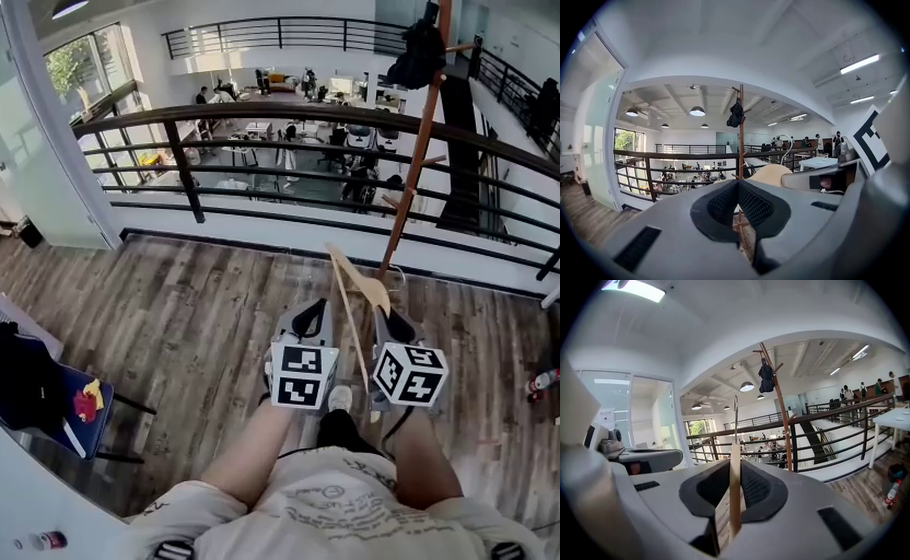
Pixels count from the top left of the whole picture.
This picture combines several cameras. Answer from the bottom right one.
(1) Checking: how far is the point at (786, 364) from my camera right now, in m? A rough figure will do.
Solution: 4.0 m
(2) If I'm looking through this camera, how far away is the point at (701, 356), in m? A rough figure will do.
Solution: 1.5 m
(3) I want the one farther from the camera, the point at (768, 377) or the point at (770, 417).
Solution: The point at (770, 417)
(4) I'm trying to tell which is farther from the camera, the point at (752, 398) or the point at (681, 364).
Solution: The point at (752, 398)
